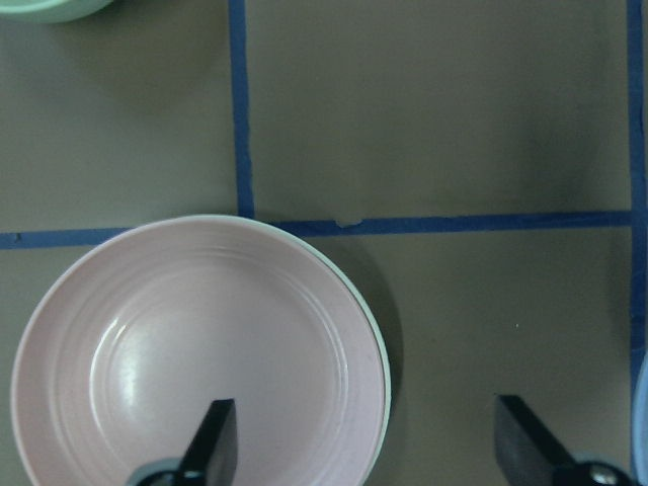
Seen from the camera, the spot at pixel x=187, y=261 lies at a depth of 0.281 metres.
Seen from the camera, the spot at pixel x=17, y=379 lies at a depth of 0.262 metres.
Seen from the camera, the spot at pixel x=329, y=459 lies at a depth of 0.292 metres.
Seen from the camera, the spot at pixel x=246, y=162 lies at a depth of 0.297 metres.
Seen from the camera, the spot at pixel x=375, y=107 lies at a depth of 0.297 metres.
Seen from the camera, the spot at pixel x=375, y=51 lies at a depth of 0.295 metres.
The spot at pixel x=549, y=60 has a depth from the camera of 0.298 metres.
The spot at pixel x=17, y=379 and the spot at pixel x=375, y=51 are 0.286 metres apart.
